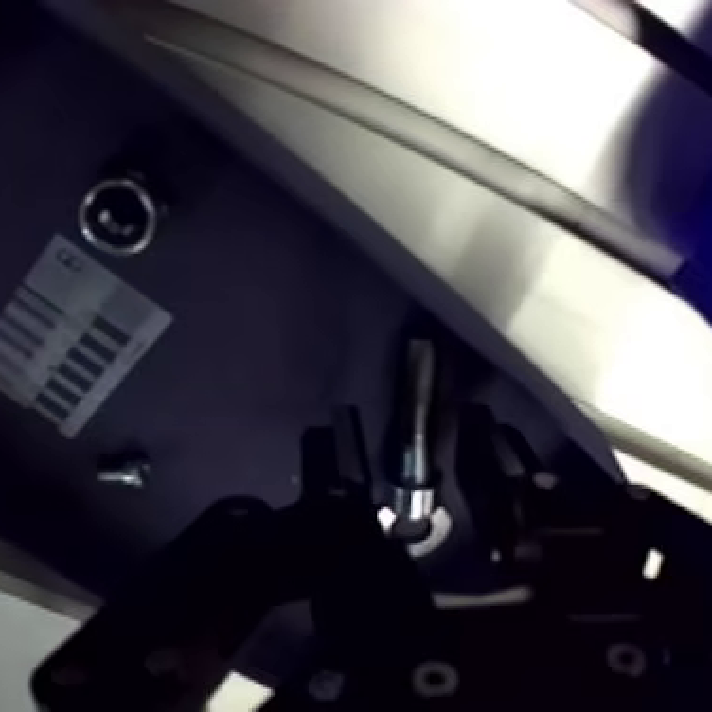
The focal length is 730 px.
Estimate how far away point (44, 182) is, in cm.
16.2
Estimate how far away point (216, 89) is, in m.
0.16
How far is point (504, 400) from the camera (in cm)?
18.8
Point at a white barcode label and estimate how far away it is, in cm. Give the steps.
Position in the image: (80, 324)
Endpoints: (12, 299), (122, 380)
Size in pixels = √((122 − 12)² + (380 − 299)²) = 137 px
Real size ≈ 3.6 cm
Distance from the camera = focal length × real size ÷ size in pixels = 730 × 3.6 ÷ 137 = 19.2 cm
